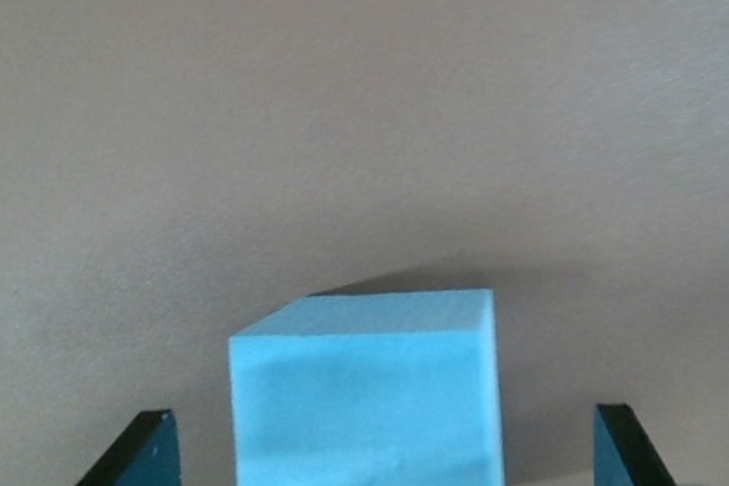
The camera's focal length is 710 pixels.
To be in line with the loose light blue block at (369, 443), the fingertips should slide 0.3 centimeters to the left.
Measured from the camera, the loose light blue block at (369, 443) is 15.6 centimeters away.
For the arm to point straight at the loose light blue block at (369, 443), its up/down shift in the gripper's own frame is 0.2 centimeters down.
